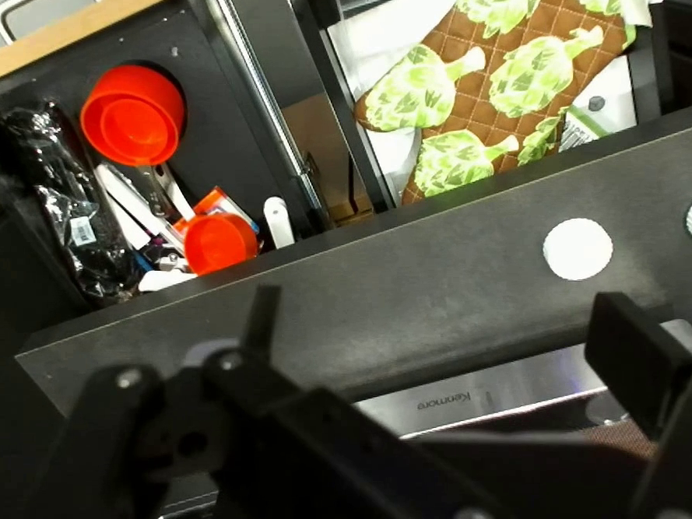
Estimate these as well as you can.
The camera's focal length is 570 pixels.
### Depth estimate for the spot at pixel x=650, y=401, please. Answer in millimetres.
133

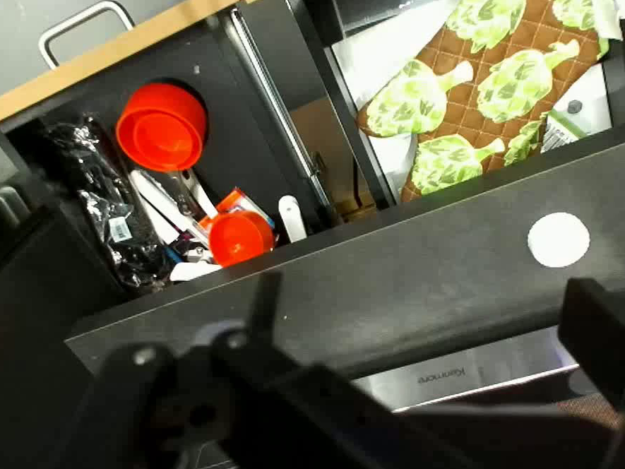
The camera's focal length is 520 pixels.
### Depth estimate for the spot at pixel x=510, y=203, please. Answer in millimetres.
477

